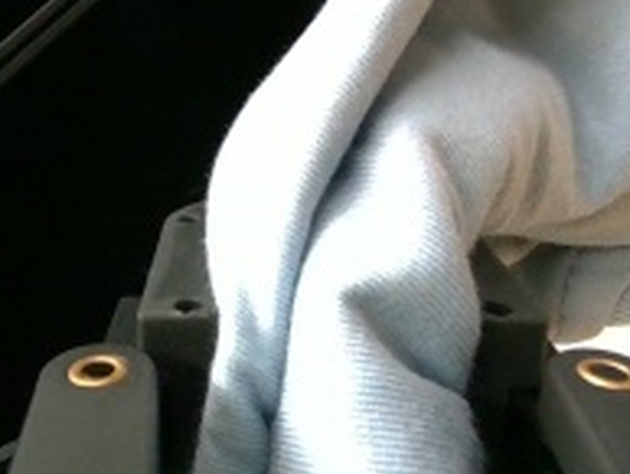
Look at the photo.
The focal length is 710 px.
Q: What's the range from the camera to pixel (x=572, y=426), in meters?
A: Estimated at 0.068 meters.
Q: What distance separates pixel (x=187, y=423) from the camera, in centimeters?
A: It's roughly 7.8 centimeters from the lens.
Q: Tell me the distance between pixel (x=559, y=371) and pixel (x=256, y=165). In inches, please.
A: Around 1.6 inches.
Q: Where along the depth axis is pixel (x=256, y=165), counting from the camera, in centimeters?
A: Depth: 8.6 centimeters.
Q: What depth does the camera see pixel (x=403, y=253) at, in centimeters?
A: About 7.4 centimeters.
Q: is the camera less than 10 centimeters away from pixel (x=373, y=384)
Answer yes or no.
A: Yes.
